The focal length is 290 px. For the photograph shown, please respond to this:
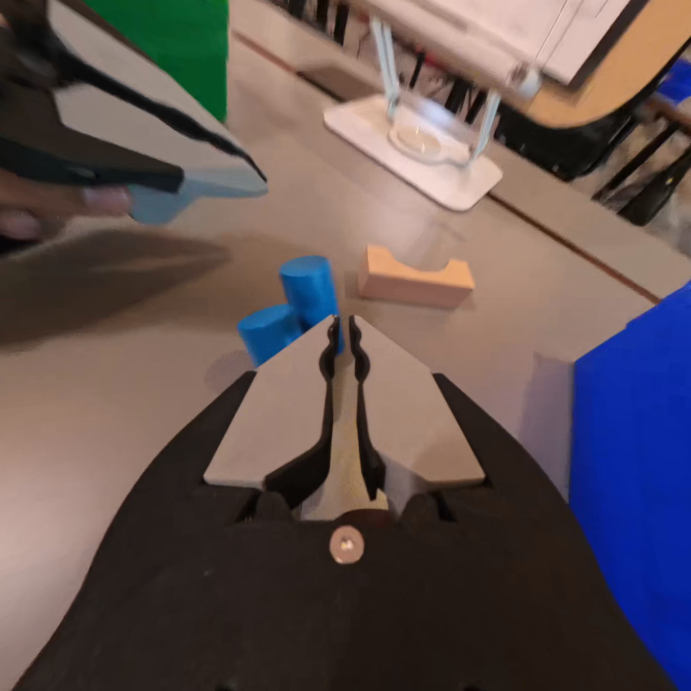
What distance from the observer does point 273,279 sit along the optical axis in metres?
0.23

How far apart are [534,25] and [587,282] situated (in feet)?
0.81

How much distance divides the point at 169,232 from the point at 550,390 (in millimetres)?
332

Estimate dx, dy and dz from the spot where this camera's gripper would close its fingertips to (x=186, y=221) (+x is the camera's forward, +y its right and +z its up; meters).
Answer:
(0.086, -0.130, 0.087)

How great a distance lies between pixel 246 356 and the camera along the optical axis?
193 millimetres

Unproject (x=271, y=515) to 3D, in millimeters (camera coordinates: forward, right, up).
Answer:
(57, -14, -33)

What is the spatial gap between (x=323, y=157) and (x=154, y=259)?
0.23m

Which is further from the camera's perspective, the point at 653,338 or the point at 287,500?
the point at 653,338

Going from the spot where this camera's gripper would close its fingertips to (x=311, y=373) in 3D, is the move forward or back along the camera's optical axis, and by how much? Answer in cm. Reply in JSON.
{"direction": "back", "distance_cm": 5.8}

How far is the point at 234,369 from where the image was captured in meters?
0.19

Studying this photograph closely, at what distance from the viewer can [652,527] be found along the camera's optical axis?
0.455 feet

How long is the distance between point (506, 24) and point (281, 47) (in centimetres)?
40.2

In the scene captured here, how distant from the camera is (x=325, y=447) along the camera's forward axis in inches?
2.84

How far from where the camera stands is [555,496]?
6.1cm

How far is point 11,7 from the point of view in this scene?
102 millimetres

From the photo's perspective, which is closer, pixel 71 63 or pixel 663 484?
pixel 71 63

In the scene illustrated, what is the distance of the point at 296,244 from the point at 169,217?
10.3cm

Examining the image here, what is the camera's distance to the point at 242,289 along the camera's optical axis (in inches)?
8.59

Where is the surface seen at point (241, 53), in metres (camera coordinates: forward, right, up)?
(0.416, -0.150, 0.419)

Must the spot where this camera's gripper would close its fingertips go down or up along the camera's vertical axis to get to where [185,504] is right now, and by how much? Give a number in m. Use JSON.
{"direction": "down", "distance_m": 0.047}

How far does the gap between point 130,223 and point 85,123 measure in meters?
0.14

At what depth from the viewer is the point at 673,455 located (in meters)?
0.14

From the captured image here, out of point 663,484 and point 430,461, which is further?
point 663,484

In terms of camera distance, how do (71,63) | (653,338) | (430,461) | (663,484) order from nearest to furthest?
1. (430,461)
2. (71,63)
3. (663,484)
4. (653,338)

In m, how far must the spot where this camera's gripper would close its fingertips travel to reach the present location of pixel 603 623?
0.13

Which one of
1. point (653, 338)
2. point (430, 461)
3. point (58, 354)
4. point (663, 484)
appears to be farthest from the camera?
point (653, 338)

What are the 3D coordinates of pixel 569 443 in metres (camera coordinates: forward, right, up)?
(0.218, 0.168, -0.074)
